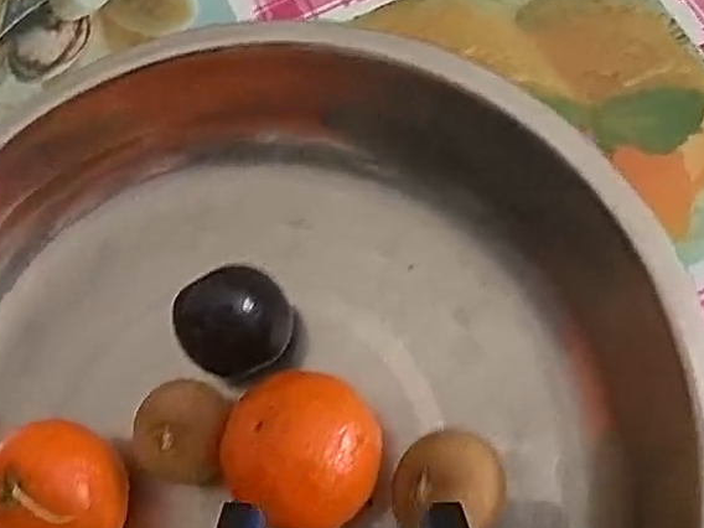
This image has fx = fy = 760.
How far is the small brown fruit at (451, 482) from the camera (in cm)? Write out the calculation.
Physical span ~ 2.5 cm
Edges: (391, 480), (507, 484)
Apparent span = sqrt((507 - 391)**2 + (484 - 480)**2) = 116 px
Distance from the camera = focal length * physical span / apparent span = 760 * 2.5 / 116 = 16.4 cm
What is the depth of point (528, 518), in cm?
17.2
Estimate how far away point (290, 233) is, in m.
0.21
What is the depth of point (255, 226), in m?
0.21
